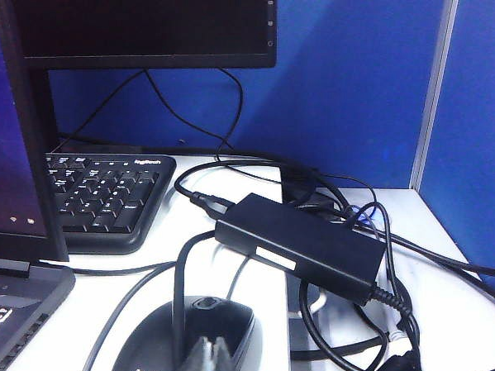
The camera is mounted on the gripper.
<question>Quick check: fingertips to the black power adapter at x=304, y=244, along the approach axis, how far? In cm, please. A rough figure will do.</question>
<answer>approximately 17 centimetres</answer>
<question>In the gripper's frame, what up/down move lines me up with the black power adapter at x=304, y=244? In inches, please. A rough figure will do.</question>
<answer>4 inches down</answer>
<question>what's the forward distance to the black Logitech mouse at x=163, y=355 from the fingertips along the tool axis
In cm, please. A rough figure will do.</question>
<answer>approximately 5 centimetres</answer>
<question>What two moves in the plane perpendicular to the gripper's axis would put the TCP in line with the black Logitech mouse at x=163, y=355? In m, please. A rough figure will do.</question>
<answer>0.03 metres to the left and 0.08 metres down</answer>
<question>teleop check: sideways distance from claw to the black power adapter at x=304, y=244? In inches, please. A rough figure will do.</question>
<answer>2 inches to the right</answer>
